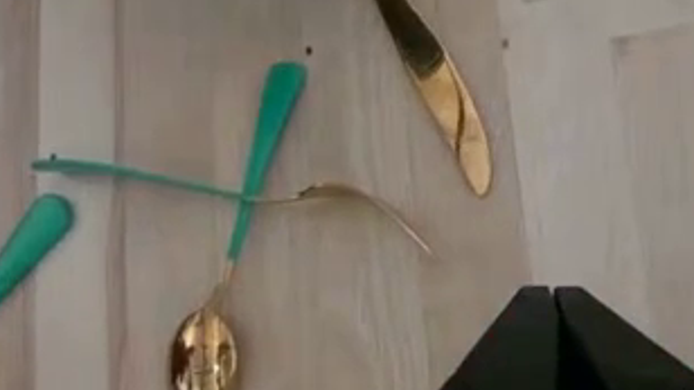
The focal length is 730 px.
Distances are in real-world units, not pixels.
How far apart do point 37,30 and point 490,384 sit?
0.39 metres

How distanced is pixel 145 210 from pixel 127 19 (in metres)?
0.10

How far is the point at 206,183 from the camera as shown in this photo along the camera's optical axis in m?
0.35

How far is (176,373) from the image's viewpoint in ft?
1.11

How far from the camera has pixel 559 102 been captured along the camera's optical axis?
303mm

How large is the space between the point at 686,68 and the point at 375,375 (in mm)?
185

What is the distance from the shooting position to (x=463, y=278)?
304mm

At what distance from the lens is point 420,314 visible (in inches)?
12.11

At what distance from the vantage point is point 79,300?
14.32 inches

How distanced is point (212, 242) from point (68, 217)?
76mm

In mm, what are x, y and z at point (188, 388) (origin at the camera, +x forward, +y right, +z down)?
(334, -67, 85)

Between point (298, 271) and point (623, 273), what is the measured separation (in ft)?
0.46

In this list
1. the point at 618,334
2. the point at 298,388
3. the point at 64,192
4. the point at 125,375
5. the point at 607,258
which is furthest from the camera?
the point at 64,192

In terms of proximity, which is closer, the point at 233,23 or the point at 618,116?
the point at 618,116

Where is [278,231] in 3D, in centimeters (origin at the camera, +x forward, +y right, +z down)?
(33.7, -2.9, 1.6)

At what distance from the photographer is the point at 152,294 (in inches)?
13.85

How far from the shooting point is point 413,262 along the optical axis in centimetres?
31.3

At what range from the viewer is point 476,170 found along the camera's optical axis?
0.31 metres

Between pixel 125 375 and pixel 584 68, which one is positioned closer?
pixel 584 68

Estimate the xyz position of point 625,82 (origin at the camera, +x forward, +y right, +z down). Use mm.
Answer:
(295, 119, -48)

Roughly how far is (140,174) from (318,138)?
0.288ft

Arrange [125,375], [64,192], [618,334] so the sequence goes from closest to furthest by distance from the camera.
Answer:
[618,334] < [125,375] < [64,192]

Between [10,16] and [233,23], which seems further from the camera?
[10,16]
